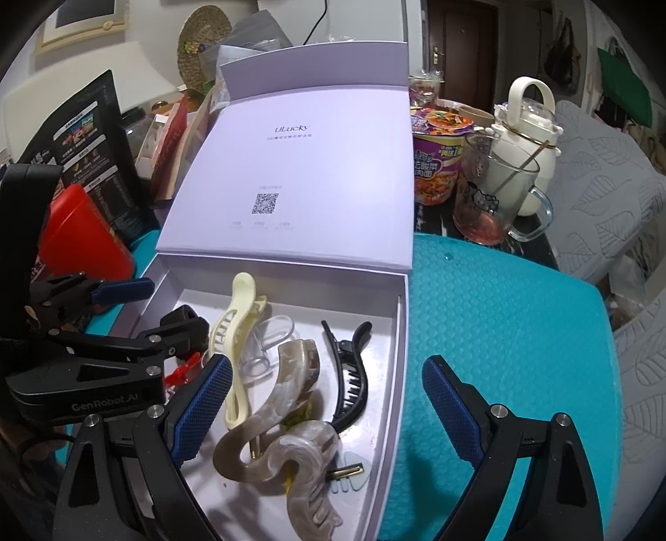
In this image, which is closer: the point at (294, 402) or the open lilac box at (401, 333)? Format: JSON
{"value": "point at (294, 402)"}
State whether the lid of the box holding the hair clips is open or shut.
Open
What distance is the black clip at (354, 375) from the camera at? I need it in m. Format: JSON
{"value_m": 0.166}
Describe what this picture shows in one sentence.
A robot gripper is poised over a pale lilac box of hair clips on a table with a turquoise cover, with a noodle cup, a mug and a white jug behind it.
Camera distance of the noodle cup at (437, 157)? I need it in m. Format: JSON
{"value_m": 0.241}
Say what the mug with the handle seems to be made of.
It seems to be made of clear glass.
